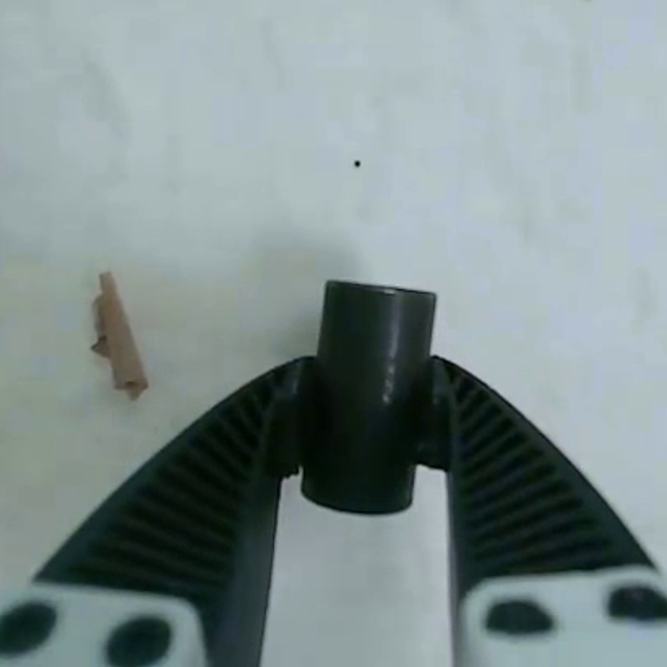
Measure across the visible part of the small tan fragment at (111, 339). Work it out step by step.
True span: about 1.9 cm
Opposite edges: (97, 297), (132, 398)
Apparent span = sqrt((132 - 97)^2 + (398 - 297)^2) = 107 px
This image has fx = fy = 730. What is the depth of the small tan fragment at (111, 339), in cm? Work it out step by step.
Distance = focal length * true span / apparent span = 730 * 1.9 / 107 = 13.0 cm
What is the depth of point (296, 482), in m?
0.136
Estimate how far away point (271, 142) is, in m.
0.129
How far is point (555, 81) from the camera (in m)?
0.131
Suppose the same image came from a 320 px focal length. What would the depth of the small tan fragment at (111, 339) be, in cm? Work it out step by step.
Distance = focal length * true span / apparent span = 320 * 1.9 / 107 = 5.7 cm
